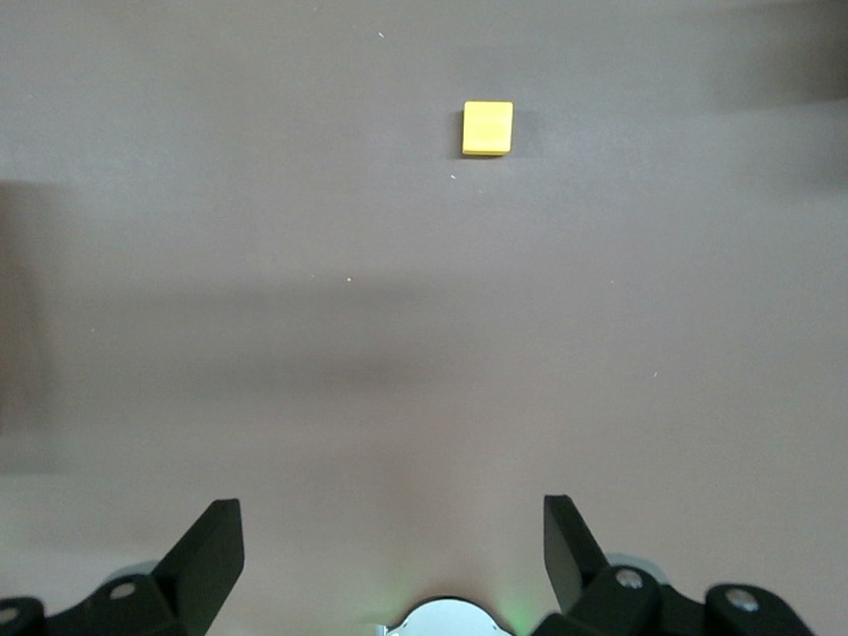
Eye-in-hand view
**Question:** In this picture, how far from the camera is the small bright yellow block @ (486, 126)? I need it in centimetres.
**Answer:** Somewhere near 53.4 centimetres.

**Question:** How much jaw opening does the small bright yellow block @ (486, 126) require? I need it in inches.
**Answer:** About 1.9 inches.

